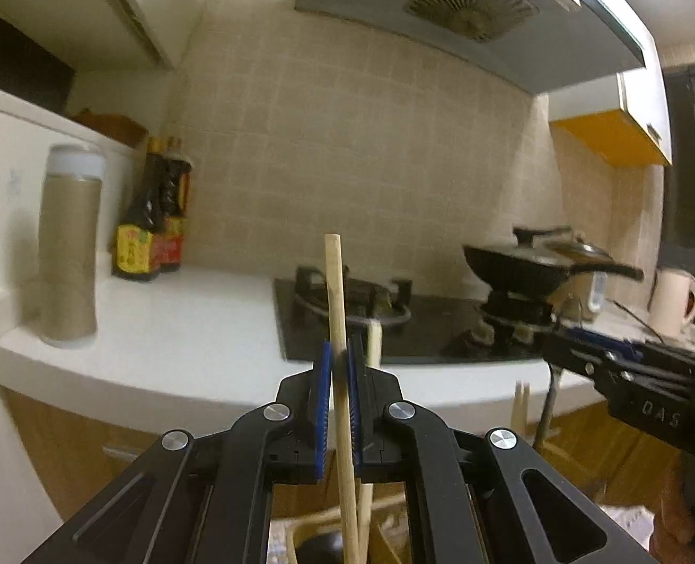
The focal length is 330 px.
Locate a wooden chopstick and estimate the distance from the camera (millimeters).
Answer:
[339, 341], 123 millimeters

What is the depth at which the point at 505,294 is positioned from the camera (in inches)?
27.80

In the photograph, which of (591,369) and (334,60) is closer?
(591,369)

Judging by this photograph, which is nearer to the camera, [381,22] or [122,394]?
[122,394]

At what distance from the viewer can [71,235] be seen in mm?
227

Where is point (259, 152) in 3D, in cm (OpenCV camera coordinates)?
(-22.2, -32.7, 75.8)

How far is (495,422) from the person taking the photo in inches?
13.29

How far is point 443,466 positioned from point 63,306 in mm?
347

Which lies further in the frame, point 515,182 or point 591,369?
point 515,182

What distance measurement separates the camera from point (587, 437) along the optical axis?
47.5 centimetres

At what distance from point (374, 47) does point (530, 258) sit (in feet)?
2.347

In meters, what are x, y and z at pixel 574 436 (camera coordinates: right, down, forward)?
(0.425, 0.293, 0.450)

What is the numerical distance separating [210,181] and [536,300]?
0.847 m

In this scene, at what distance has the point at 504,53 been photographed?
0.738 meters

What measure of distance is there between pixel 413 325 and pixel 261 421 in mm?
502

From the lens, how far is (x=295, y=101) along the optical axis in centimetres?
75.0

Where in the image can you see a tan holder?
[394,561]

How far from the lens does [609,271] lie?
46.4cm

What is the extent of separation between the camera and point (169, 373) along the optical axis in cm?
26.6
